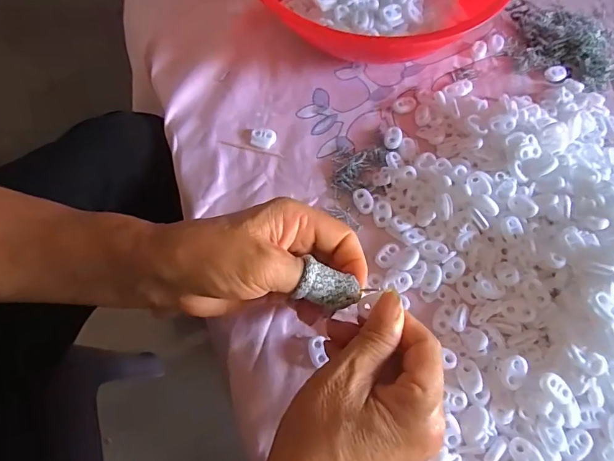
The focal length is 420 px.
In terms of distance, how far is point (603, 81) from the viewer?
15.55 inches

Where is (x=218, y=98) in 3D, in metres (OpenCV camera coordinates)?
(-0.082, -0.125, 0.407)

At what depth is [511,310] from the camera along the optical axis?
293 millimetres

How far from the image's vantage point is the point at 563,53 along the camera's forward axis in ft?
1.34

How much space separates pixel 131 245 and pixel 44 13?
644mm

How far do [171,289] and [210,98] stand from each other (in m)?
0.22

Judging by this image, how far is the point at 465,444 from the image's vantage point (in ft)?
0.87

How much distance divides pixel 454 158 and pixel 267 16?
0.24 meters

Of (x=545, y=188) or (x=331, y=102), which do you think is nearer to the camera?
(x=545, y=188)

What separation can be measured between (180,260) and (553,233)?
0.878ft

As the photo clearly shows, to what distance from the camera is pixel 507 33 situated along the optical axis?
1.394 ft

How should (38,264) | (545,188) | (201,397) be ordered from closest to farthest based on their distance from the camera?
1. (38,264)
2. (545,188)
3. (201,397)

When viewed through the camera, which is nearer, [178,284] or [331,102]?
[178,284]

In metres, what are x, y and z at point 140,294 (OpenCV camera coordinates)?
(-0.101, 0.039, 0.268)

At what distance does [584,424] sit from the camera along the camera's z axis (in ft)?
0.86

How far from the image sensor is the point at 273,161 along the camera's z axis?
1.235 feet

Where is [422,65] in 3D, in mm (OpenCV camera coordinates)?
(117, -167, 416)

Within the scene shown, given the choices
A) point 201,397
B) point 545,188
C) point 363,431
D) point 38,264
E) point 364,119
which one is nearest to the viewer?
point 363,431

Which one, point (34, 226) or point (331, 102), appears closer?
point (34, 226)

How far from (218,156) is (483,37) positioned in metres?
0.30

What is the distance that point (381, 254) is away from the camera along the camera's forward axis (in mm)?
327

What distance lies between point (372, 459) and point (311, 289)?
0.09 metres

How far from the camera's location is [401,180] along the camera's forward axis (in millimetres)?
346
